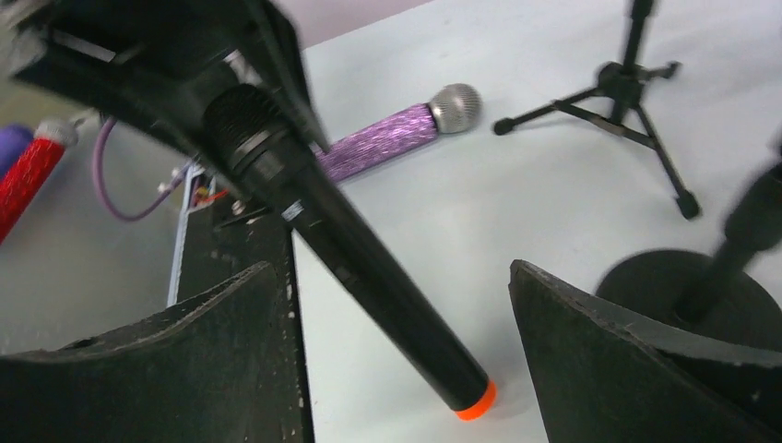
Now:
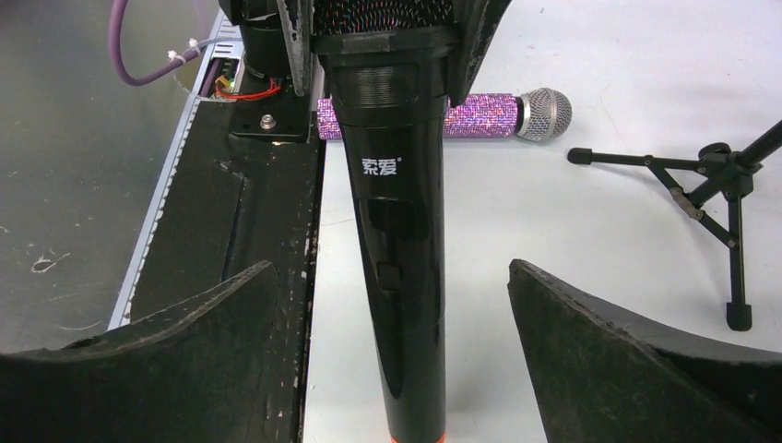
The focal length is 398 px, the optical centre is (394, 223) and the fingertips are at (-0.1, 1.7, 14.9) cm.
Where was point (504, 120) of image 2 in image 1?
[425, 125]
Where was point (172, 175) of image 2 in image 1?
[179, 276]
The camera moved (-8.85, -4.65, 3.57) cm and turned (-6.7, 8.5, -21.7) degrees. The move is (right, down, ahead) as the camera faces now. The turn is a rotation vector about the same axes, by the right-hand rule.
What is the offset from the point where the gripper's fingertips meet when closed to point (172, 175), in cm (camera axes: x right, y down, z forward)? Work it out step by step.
Match in image 1: (179, 276)
Lens distortion: small
Corrected for the turn = (179, 276) rotated by (6.7, -8.5, 21.7) degrees = (100, 130)
Shift in x = 100 - 172 = -72 px
Pixels from centre = 100 - 394 = -294 px
Depth = (focal length * move right - pixels from centre * move ahead) / shift = (398 * (-8.85) - (-294) * 3.57) / (-72) = (-3522.3 - (-1049.58)) / (-72) = -2472.72 / (-72) = 34.3 cm
Right of the camera: about -19.3 cm
Down from the camera: about -4.1 cm
From the fingertips = (right, down, depth) - fingertips = (-19.3, -4.1, 34.3) - (-0.1, 1.7, 14.9) = (-19.2, -5.8, 19.4) cm
Between the fingers? no
